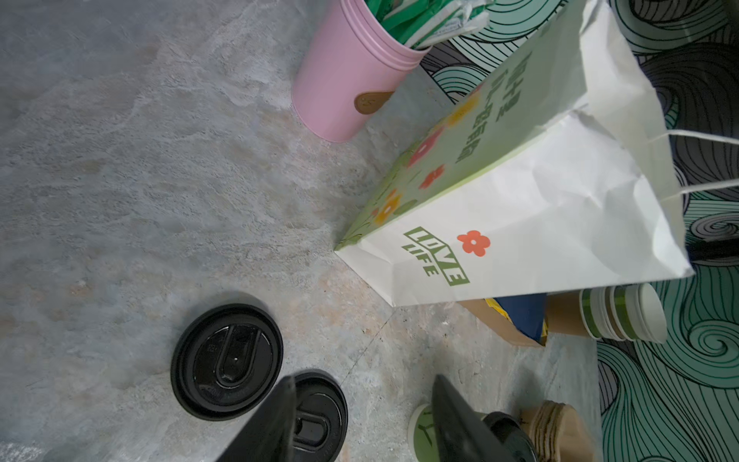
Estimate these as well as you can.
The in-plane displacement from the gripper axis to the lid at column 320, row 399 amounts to 4.1 cm left and 16.2 cm down.
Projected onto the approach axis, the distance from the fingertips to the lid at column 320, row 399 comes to 10.2 cm.
